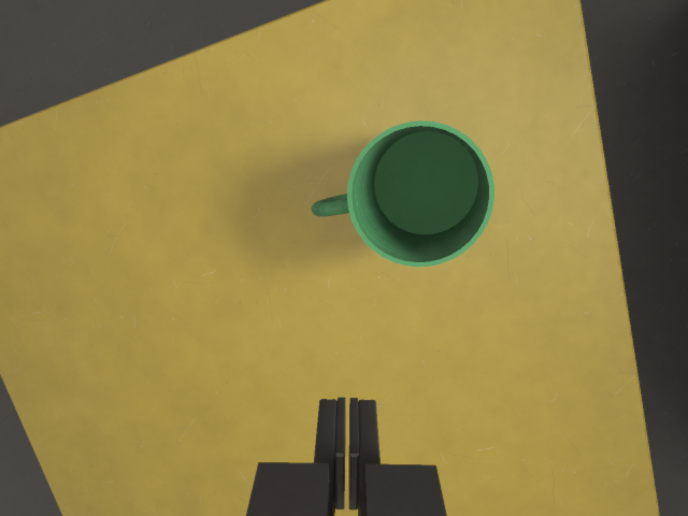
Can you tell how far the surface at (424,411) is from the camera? 41.4 cm
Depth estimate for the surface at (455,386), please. 40.1 cm
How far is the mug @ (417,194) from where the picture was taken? 36.3 cm
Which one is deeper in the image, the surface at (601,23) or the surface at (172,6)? The surface at (172,6)
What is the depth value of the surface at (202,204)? 41.3 cm
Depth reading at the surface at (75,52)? 105.7 cm
